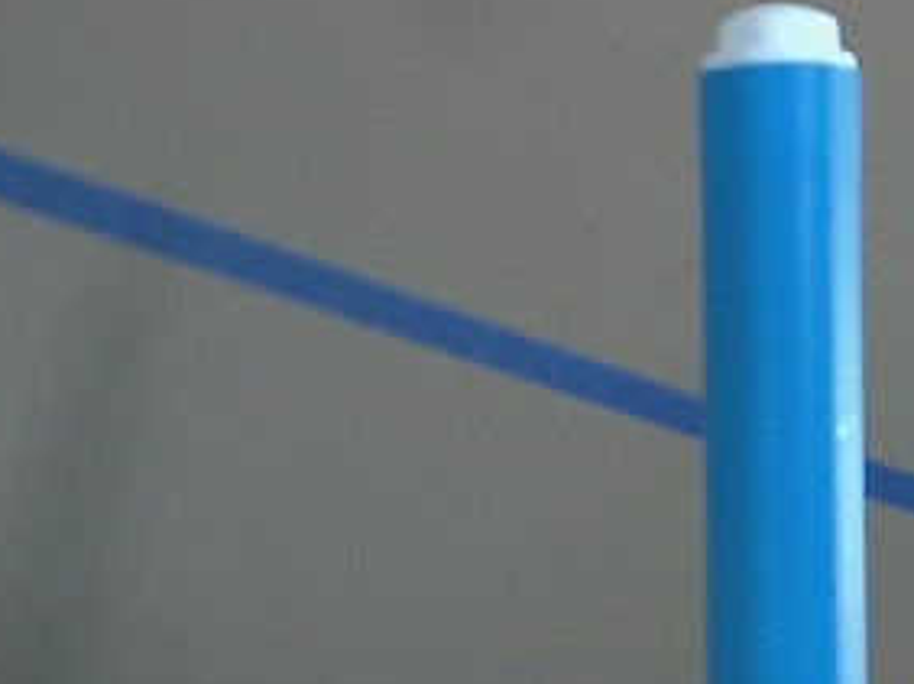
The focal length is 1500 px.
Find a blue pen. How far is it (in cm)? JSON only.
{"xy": [779, 92], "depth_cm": 12.4}
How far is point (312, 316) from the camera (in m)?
0.31
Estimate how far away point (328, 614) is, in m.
0.33
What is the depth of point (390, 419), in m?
0.32
